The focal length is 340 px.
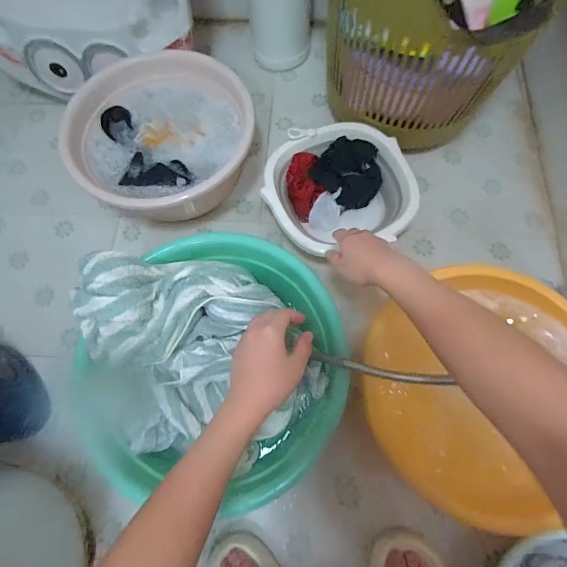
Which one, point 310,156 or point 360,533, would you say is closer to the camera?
point 360,533

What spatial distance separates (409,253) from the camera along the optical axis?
70.1 centimetres

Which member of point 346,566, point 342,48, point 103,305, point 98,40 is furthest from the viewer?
point 98,40

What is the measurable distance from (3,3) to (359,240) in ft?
2.606

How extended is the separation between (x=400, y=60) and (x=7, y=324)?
0.846 m

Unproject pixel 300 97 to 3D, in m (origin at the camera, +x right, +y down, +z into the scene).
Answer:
(0.041, -0.443, 0.823)

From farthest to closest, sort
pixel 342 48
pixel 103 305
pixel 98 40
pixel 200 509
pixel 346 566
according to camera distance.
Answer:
pixel 98 40
pixel 342 48
pixel 346 566
pixel 103 305
pixel 200 509

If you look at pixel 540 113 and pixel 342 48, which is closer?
pixel 342 48

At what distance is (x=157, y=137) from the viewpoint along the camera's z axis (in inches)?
26.36

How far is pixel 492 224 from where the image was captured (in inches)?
27.83

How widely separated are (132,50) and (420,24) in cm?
54.1

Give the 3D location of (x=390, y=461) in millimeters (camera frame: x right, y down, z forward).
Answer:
(165, 277, 534)

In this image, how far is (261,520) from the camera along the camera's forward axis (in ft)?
1.789

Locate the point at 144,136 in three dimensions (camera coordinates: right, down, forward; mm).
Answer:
(-270, -285, 670)

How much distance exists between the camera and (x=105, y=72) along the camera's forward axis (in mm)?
708

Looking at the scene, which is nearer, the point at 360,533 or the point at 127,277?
the point at 127,277

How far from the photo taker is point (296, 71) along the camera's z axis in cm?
83.6

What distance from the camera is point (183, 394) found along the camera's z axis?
497mm

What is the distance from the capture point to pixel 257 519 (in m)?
0.545

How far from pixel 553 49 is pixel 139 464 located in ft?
3.411

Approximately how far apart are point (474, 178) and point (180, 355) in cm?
68.8

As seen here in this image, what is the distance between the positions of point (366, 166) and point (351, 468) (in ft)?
1.743

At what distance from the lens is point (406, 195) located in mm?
645
